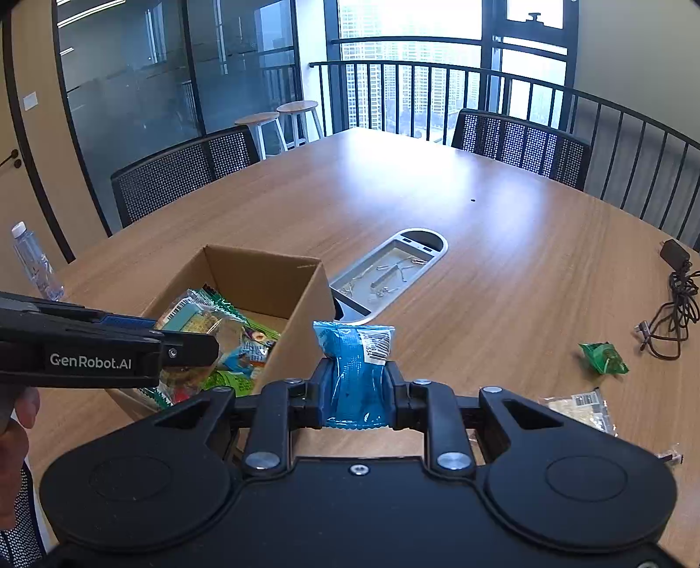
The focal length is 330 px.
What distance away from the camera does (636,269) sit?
0.45 metres

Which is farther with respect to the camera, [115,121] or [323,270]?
[115,121]

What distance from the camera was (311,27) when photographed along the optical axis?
6.043 feet

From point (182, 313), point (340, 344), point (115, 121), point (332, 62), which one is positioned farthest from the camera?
point (332, 62)

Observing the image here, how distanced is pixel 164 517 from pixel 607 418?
37.5cm

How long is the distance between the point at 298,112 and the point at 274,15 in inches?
34.68

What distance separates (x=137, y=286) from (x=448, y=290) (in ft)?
1.64

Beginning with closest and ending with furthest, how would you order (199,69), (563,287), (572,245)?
(563,287) < (572,245) < (199,69)

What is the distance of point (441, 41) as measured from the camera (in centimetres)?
150.0

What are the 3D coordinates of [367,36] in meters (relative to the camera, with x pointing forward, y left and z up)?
(1.835, -0.058, 1.820)

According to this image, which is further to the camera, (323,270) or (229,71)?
(229,71)

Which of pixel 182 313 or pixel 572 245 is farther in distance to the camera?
pixel 572 245

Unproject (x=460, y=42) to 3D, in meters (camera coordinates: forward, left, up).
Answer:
(1.425, -0.584, 1.432)

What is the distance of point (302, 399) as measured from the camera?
0.10 metres

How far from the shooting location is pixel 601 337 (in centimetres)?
35.0

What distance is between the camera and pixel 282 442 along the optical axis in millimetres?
63

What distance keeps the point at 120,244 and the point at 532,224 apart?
85.9 centimetres

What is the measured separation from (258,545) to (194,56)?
2292mm

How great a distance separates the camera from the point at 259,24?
5.379 feet

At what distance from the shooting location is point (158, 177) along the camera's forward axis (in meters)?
0.78

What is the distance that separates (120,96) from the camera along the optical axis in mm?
1255

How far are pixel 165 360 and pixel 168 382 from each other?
47 millimetres

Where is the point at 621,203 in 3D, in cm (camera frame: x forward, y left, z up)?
(116.4, -126.4, 41.2)
